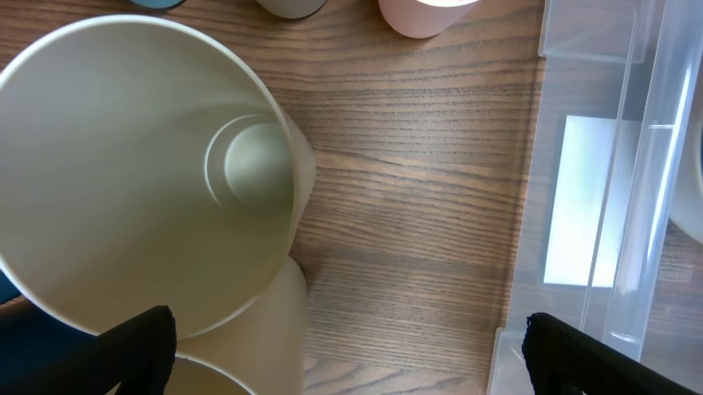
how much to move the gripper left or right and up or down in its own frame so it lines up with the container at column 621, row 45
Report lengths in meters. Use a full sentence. To line the gripper up with the container at column 621, row 45 in its own frame, it should move 0.188 meters to the right and 0.060 meters up.
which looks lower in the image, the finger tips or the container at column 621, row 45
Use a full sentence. In the image, the finger tips appear lower than the container at column 621, row 45.
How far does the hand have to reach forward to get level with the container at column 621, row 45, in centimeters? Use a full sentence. In the pointing direction, the distance still to close between the jaws and the container at column 621, row 45 is 19.8 centimeters.
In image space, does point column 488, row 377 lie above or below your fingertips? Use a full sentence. In the picture, point column 488, row 377 is below the fingertips.
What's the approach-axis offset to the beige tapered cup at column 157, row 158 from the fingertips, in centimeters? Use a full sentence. The approach depth from the fingertips to the beige tapered cup at column 157, row 158 is about 10.2 centimeters.
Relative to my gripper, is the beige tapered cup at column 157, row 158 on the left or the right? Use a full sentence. Aligning the TCP with the beige tapered cup at column 157, row 158 requires a shift to the left.
